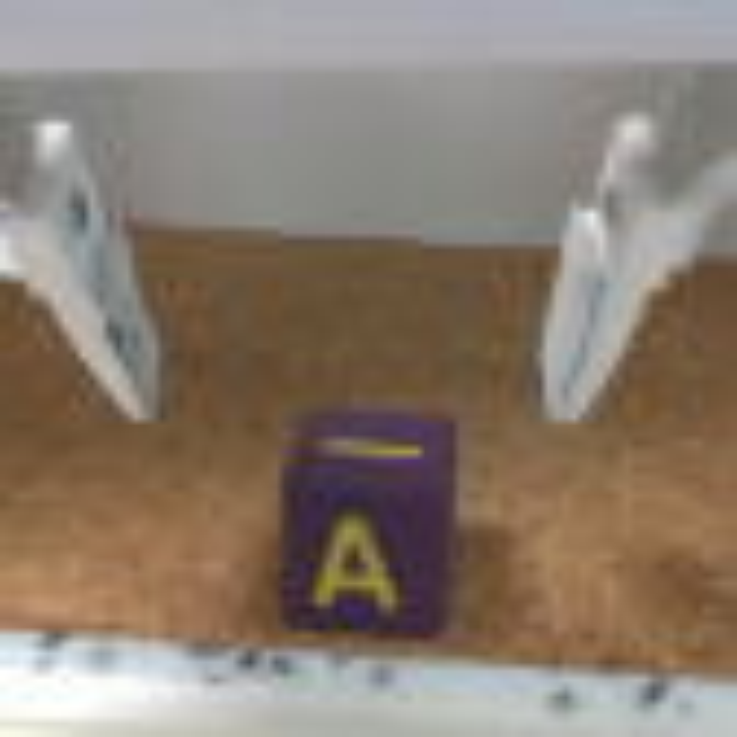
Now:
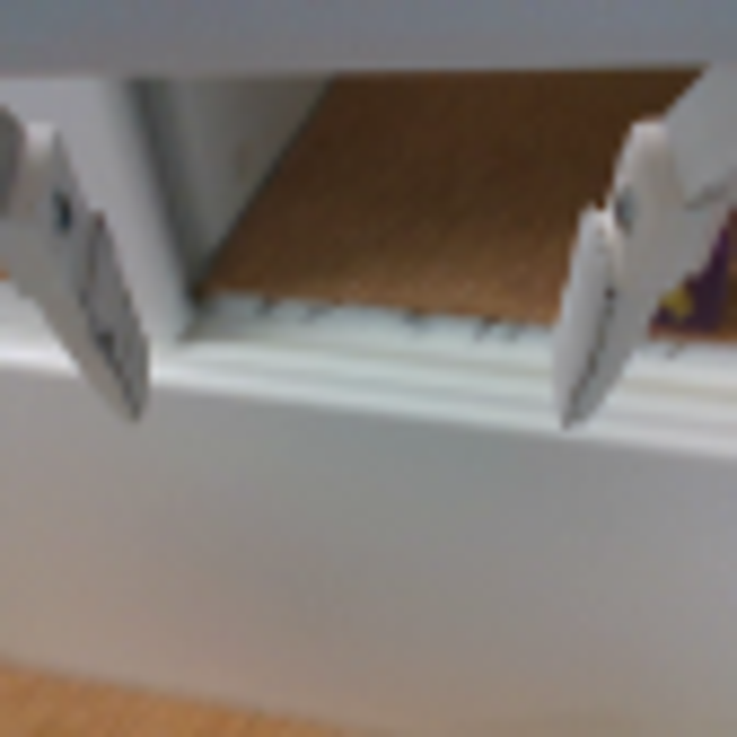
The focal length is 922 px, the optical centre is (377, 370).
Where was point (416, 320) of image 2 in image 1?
out of view
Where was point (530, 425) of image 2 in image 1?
out of view
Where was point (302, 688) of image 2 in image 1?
out of view
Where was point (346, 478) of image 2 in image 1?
out of view
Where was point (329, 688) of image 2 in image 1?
out of view
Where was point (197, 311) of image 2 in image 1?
out of view
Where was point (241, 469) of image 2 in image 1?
out of view
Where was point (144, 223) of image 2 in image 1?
out of view
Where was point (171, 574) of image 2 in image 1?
out of view
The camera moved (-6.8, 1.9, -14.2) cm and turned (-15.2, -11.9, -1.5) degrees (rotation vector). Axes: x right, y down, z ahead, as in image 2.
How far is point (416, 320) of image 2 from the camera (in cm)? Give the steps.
Same point in image 1: out of view, so can't triangulate
Estimated depth ≈ 35.5 cm
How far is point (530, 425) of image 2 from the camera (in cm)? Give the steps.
Same point in image 1: out of view, so can't triangulate
Estimated depth ≈ 32.5 cm
